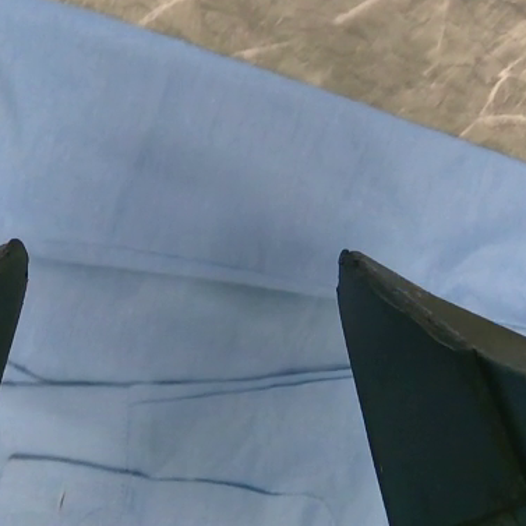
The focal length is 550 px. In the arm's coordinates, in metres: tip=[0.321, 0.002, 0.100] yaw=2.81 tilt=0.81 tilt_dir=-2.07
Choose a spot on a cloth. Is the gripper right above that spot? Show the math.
Cloth: at (183, 190)
Going straight down, the gripper lands at: (154, 218)
Error right in the image ≈ 0.012 m
Error up in the image ≈ 0.012 m
Image right, in the arm's axes = (cos(yaw), sin(yaw)) = (cos(2.81), sin(2.81)) = (-0.946, 0.326)
Image up, in the arm's axes = (-sin(yaw), cos(yaw)) = (-0.326, -0.946)
Move = error right × image right + error up × image up = 0.012 × (-0.946, 0.326) + 0.012 × (-0.326, -0.946) = (-0.015, -0.007) m
New position = tip + move = (0.321, 0.002) + (-0.015, -0.007) = (0.306, -0.005) m
Distance to move = √((-0.015)² + (-0.007)²) = 0.017 m
Lined up (within 0.02 m)? 0.017 < 0.02, so yes
